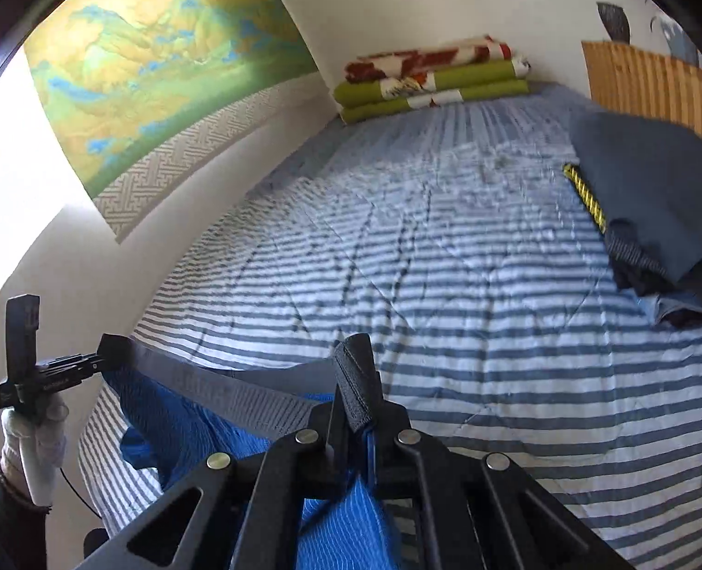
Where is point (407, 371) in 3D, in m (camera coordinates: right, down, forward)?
(0.053, 0.081, 0.255)

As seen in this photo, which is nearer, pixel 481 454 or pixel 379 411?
pixel 379 411

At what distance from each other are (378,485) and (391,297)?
0.275 metres

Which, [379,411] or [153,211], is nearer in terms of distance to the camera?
[379,411]

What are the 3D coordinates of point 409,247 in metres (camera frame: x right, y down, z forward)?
(0.079, -0.052, 0.379)

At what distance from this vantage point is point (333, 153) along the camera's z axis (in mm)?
953

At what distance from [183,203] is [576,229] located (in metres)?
1.017

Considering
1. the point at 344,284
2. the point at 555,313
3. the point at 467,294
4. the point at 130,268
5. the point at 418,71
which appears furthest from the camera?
the point at 418,71

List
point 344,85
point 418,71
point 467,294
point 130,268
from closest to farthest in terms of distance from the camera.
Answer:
point 467,294 < point 130,268 < point 418,71 < point 344,85

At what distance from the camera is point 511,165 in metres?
0.431

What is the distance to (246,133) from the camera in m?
0.978

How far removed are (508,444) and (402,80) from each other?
1286 millimetres

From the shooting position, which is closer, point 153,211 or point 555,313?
point 555,313

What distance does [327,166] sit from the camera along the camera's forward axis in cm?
84.1

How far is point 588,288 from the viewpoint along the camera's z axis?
8.65 inches

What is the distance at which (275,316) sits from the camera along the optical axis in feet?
1.307

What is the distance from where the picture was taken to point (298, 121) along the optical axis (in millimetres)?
1295

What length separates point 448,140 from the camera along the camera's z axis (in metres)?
0.652

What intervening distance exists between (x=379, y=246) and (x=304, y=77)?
142.4 cm

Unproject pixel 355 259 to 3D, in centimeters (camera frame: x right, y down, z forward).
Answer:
(0.7, -3.7, 41.1)

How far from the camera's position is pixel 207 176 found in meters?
0.883

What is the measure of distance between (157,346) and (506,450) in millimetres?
641

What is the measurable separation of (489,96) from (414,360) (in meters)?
1.151
